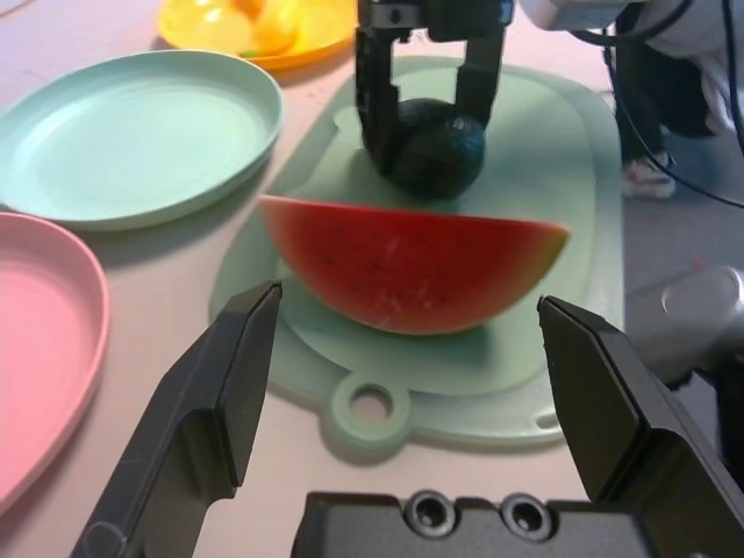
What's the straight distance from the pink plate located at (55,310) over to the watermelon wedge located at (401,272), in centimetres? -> 19.1 cm
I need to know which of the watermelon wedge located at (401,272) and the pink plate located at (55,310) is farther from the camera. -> The pink plate
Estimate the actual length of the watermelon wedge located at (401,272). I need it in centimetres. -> 11.1 cm
